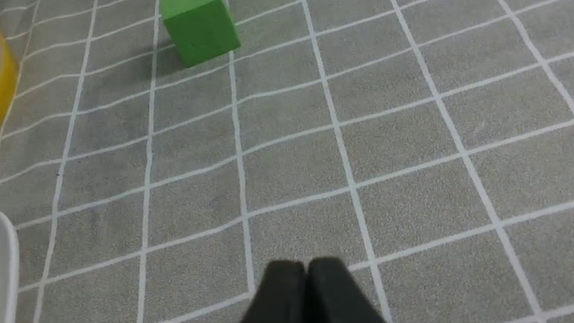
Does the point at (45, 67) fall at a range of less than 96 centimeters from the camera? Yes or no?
Yes.
